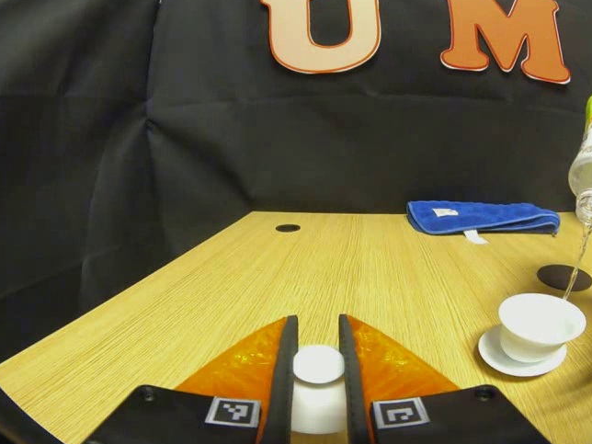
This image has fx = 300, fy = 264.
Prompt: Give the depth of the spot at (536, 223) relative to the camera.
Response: 0.485 m.

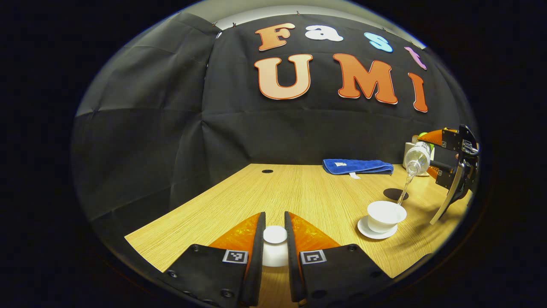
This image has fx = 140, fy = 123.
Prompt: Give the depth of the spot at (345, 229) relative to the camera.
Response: 0.216 m.

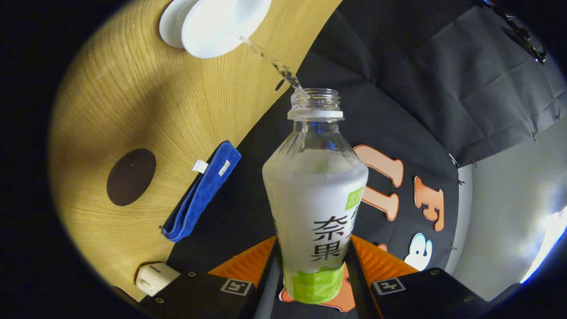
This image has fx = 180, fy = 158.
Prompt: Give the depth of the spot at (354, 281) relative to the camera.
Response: 0.079 m.

